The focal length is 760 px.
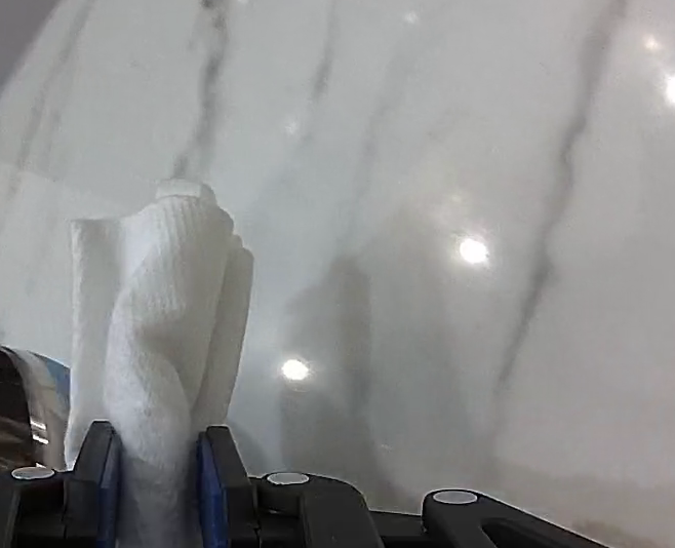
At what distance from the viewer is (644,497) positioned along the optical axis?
128 mm

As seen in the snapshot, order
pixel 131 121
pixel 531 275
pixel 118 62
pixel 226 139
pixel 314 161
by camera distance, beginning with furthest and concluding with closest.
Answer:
pixel 118 62, pixel 131 121, pixel 226 139, pixel 314 161, pixel 531 275

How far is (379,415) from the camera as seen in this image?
0.601 ft

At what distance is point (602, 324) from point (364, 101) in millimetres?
107

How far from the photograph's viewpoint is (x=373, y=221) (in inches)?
8.10

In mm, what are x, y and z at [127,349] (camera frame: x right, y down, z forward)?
(-36, 13, 129)

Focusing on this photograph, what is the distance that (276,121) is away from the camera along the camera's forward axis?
9.99 inches

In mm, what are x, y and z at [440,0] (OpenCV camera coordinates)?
(32, -76, 209)

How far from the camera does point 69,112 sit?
423mm

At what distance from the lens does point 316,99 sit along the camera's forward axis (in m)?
0.241

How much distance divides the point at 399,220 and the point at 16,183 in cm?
34.8

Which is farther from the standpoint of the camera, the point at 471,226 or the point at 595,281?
the point at 471,226

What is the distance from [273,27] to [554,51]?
13.2cm

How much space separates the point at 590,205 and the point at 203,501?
0.098m

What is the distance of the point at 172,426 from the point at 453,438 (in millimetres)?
68

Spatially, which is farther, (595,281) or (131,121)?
(131,121)

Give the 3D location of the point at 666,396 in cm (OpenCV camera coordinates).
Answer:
(6.2, 2.2, 13.2)

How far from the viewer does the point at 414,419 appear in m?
0.175

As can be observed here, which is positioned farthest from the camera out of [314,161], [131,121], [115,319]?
[131,121]

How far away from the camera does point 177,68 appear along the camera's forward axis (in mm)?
326

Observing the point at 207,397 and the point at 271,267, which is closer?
the point at 207,397

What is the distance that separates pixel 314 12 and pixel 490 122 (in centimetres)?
10.0

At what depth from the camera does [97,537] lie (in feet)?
0.292
